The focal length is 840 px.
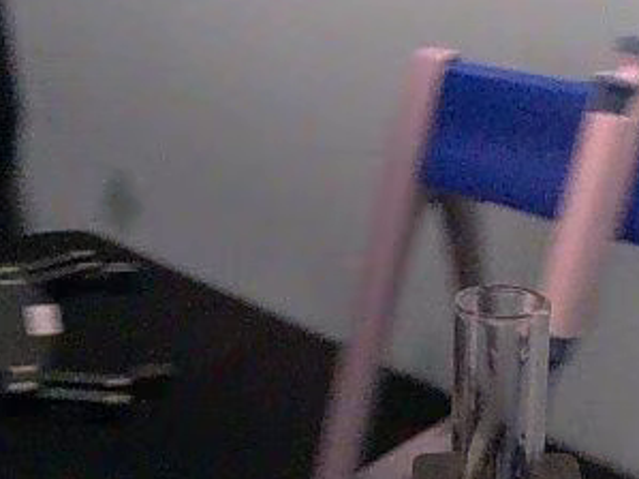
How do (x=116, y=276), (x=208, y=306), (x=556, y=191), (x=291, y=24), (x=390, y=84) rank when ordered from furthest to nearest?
(x=208, y=306)
(x=291, y=24)
(x=390, y=84)
(x=116, y=276)
(x=556, y=191)

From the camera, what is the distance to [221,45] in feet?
2.446

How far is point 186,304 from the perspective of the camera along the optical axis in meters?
0.788

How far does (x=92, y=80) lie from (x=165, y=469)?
48.5 cm

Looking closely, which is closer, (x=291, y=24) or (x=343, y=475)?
(x=343, y=475)

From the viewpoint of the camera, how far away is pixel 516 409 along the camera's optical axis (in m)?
0.139

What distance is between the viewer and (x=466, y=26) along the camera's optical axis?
0.556 metres

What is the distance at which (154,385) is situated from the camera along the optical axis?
44.3 centimetres

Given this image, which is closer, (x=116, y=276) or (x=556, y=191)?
(x=556, y=191)

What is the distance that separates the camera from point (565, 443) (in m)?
0.571

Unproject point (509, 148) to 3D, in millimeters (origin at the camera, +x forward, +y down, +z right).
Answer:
(414, -46, 96)

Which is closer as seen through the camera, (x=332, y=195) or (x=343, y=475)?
(x=343, y=475)

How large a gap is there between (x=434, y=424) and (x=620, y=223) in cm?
28.0

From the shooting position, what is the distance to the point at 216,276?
0.829 m

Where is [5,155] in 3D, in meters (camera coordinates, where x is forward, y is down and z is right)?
(1.045, -0.100, -0.359)

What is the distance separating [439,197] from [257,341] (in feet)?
0.913

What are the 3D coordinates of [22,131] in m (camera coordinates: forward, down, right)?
(1.034, -0.126, -0.338)

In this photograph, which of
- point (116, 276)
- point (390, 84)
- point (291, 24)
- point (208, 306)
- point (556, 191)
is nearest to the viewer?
point (556, 191)

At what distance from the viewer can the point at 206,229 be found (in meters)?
0.827

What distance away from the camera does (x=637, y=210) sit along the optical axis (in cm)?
36.4

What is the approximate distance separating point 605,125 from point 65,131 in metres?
0.739

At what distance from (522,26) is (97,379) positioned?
12.81 inches

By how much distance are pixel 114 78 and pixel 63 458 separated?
0.433 metres
